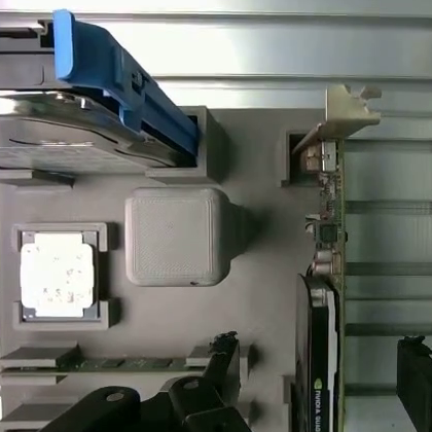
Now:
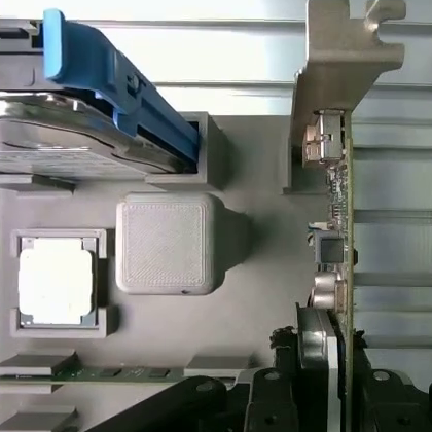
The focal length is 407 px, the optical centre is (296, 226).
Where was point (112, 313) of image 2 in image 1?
[114, 305]
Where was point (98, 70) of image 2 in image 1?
[106, 69]
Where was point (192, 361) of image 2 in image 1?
[194, 351]
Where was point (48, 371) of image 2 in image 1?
[52, 363]
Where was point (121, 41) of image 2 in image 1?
[122, 36]
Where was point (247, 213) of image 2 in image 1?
[246, 205]
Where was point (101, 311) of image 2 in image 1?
[103, 303]
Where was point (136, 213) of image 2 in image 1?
[144, 208]
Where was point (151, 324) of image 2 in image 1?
[152, 315]
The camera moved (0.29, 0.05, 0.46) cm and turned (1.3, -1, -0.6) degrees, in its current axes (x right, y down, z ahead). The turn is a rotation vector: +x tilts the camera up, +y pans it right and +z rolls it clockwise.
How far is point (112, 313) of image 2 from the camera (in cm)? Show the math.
Match in image 1: (114, 305)
Lens distortion: small
Corrected for the turn = (114, 305) rotated by (-1.3, 1, 0.6) degrees = (121, 312)
Shift in x = 121 - 112 = 9 px, too small to triangulate
Depth: about 24.5 cm
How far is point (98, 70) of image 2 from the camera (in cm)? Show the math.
Match in image 1: (106, 69)
Lens distortion: small
Corrected for the turn = (106, 69) rotated by (-1.3, 1, 0.6) degrees = (118, 79)
Shift in x = 118 - 98 = 20 px
Pixels from centre = 118 - 296 = -178 px
Depth = (focal length * move right - pixels from centre * move ahead) / shift = (407 * 0.29 - (-178) * 0.46) / 20 = (118.03 - (-81.88)) / 20 = 199.91 / 20 = 10.0 cm
